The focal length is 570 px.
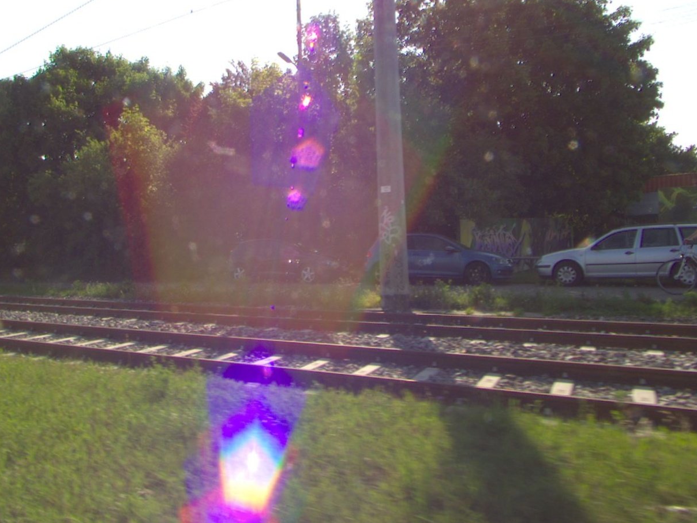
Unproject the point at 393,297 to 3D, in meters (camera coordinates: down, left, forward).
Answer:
(0.66, -0.83, 11.01)

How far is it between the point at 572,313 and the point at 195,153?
62.4 ft

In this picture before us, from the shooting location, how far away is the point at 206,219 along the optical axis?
23041 mm

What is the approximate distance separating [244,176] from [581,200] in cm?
1677

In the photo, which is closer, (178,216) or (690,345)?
(690,345)

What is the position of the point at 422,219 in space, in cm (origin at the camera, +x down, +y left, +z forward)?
(-165, -289, 2335)

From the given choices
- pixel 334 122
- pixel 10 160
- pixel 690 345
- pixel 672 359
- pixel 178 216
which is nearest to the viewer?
pixel 672 359

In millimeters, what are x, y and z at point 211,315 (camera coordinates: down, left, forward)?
(1079, 2855, 11541)

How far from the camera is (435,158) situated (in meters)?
20.9

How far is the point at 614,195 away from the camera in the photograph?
31257mm

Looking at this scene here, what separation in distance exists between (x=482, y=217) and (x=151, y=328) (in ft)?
50.7

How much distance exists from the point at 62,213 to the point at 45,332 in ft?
54.0

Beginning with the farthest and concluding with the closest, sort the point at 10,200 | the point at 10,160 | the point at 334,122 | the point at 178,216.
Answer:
the point at 10,200 → the point at 10,160 → the point at 178,216 → the point at 334,122

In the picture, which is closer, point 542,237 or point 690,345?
point 690,345

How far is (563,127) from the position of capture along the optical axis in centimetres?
2923

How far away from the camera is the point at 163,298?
13782mm

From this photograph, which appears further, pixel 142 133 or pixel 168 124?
pixel 168 124

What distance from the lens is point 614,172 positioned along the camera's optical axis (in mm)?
30370

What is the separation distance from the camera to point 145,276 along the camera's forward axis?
2275 centimetres

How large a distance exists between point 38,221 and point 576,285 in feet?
78.2

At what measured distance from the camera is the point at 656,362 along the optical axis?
6445mm

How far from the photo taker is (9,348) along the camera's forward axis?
7.31 m

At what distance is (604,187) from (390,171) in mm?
24070
